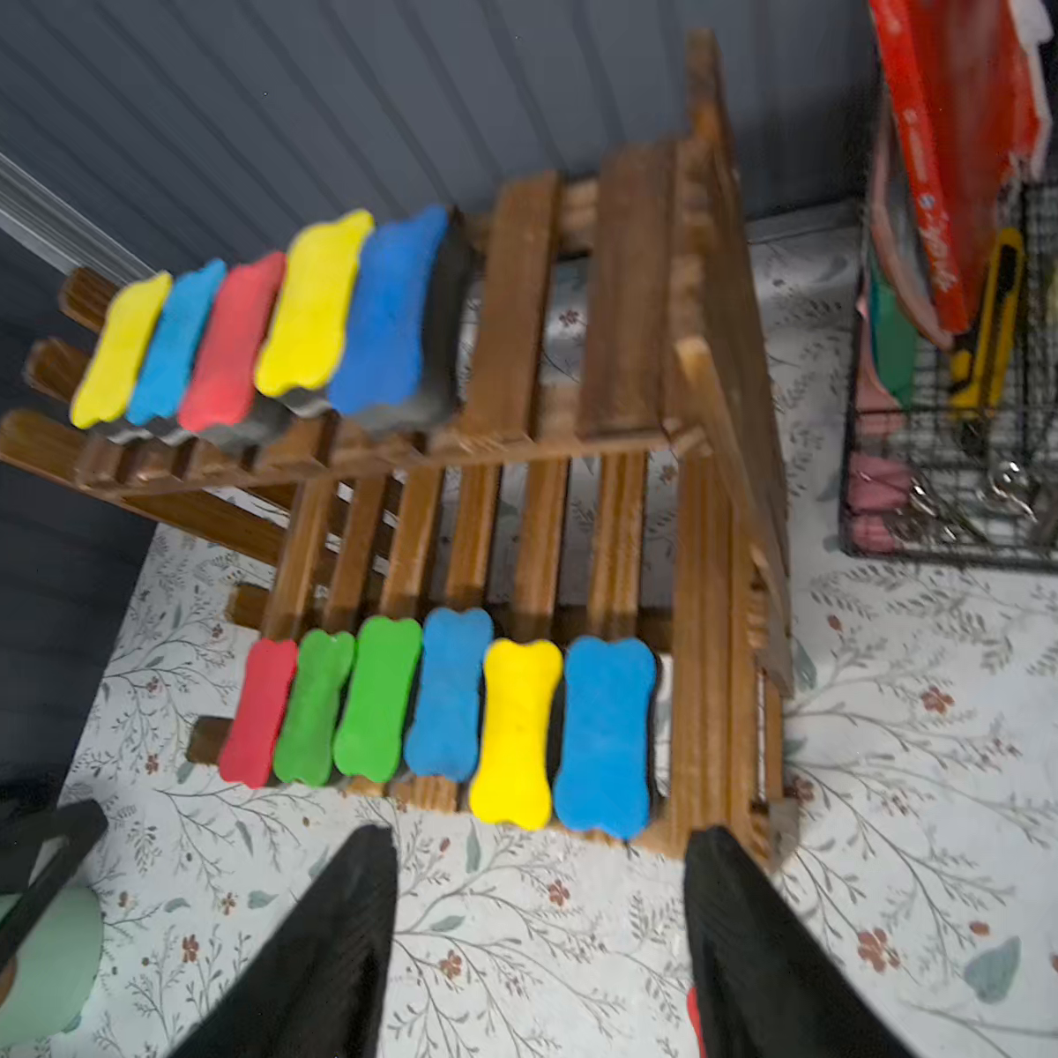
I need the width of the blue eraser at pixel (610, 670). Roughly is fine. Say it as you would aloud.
four centimetres
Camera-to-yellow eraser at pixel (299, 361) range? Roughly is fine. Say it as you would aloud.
twenty centimetres
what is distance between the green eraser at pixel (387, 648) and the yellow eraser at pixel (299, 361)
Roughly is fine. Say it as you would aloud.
fifteen centimetres
